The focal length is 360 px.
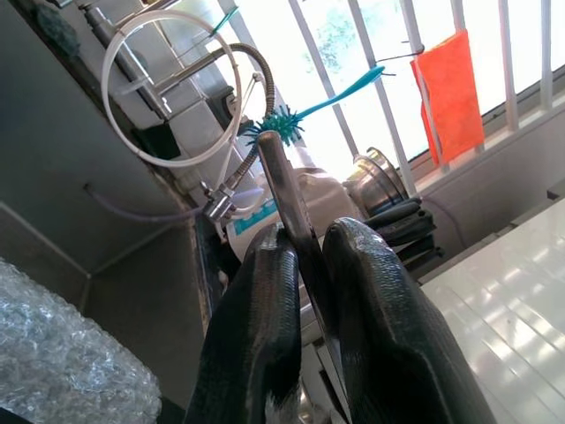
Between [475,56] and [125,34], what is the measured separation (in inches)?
29.07

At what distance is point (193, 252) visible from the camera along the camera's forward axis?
1.798 feet

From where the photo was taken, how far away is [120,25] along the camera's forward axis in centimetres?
49.1

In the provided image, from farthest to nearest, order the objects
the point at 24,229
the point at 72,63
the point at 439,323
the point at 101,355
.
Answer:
the point at 24,229
the point at 72,63
the point at 101,355
the point at 439,323

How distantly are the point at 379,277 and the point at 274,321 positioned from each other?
0.022m

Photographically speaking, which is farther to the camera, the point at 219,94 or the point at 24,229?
the point at 219,94

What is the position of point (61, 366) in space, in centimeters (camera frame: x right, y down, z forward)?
(-10.0, 6.8, 15.5)

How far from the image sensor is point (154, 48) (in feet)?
1.781

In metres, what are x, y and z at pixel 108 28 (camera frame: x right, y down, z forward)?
(-0.246, -0.252, 0.483)

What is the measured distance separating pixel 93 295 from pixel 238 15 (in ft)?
1.703

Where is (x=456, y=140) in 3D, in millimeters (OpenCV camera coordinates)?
(406, -172, 841)

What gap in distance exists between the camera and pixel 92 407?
16.1cm

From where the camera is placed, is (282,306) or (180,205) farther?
(180,205)

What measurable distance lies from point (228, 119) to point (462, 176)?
0.613 m

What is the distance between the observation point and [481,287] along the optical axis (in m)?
0.731

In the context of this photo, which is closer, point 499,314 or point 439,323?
point 439,323

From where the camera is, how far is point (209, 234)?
0.642m

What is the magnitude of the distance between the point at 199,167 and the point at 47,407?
0.529 meters

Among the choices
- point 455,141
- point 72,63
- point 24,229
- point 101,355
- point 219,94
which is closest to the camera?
point 101,355

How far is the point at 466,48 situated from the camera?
74.0 cm

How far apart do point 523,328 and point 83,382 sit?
727 mm

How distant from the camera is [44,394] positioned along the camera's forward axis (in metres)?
0.143

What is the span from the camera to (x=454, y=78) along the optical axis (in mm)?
763
